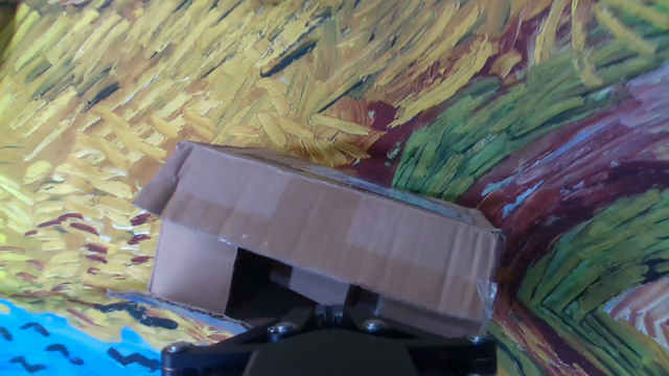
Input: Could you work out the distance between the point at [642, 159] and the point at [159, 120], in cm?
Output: 42.6 cm
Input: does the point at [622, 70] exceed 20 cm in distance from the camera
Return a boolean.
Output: True
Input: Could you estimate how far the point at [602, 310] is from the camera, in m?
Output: 0.383 m
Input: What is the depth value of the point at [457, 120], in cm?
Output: 40.3 cm
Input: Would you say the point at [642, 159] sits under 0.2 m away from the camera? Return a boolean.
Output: False
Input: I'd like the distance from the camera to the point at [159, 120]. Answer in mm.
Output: 465 mm
